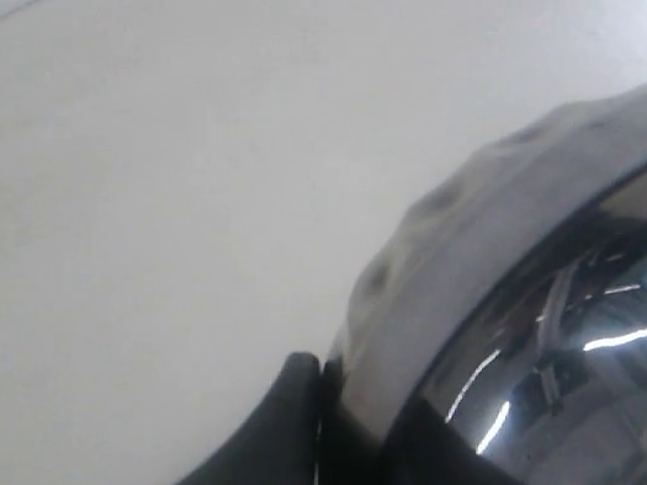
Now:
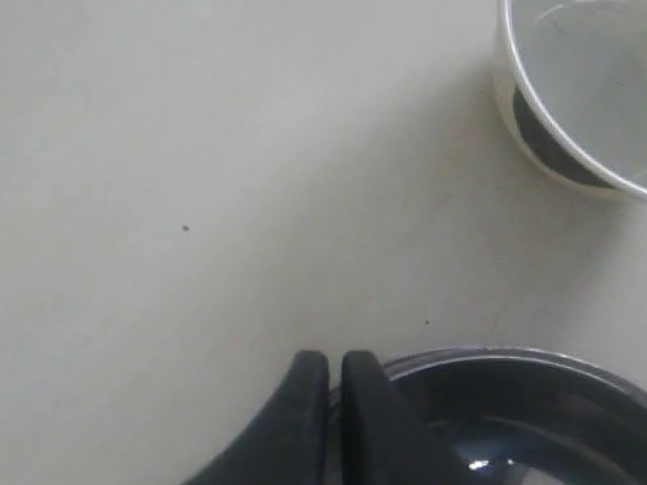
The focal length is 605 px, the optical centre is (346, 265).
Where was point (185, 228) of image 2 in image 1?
hidden
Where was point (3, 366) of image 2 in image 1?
out of view
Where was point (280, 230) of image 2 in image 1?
hidden
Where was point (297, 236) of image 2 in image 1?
hidden
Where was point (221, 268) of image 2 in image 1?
hidden
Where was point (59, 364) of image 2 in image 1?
out of view
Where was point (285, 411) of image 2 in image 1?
on the gripper
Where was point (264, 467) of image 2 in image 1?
on the gripper
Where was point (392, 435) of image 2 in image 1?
on the gripper
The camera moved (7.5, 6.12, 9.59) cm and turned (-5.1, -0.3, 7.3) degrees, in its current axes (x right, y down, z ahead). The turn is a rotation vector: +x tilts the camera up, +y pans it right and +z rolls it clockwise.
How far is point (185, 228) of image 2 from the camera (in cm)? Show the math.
Match in image 1: hidden, so can't triangulate
Estimated depth ≈ 21.9 cm
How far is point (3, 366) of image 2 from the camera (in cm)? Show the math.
Match in image 1: out of view, so can't triangulate
Estimated depth ≈ 19.7 cm
